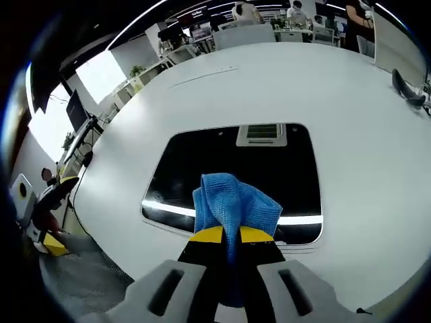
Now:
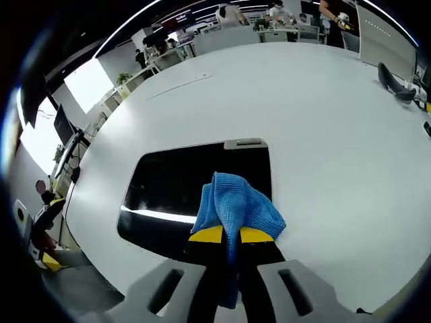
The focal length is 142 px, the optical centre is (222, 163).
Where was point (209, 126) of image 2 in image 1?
[240, 112]
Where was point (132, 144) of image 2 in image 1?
[154, 127]
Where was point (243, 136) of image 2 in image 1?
[275, 122]
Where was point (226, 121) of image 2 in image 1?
[257, 108]
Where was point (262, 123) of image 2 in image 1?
[291, 112]
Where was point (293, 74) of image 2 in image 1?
[312, 73]
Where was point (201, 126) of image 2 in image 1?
[231, 111]
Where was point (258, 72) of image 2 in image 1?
[280, 68]
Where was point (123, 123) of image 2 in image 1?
[141, 110]
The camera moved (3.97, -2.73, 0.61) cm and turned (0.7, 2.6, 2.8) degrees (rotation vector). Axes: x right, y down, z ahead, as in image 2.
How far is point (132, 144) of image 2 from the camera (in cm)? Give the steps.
Match in image 1: (154, 127)
Lens distortion: too large to triangulate
Depth ≈ 30.1 cm
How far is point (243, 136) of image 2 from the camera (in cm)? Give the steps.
Match in image 1: (275, 122)
Lens distortion: too large to triangulate
Depth ≈ 20.0 cm
